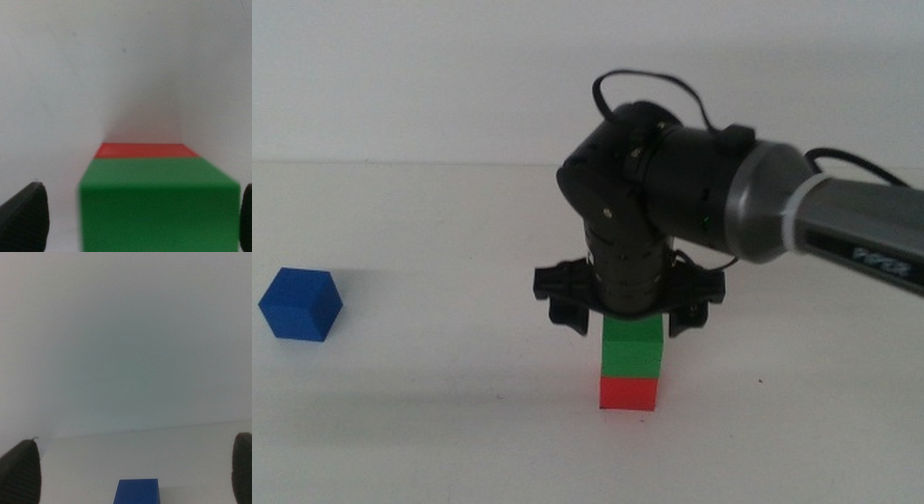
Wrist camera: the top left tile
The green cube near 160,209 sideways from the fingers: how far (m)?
right 0.006 metres
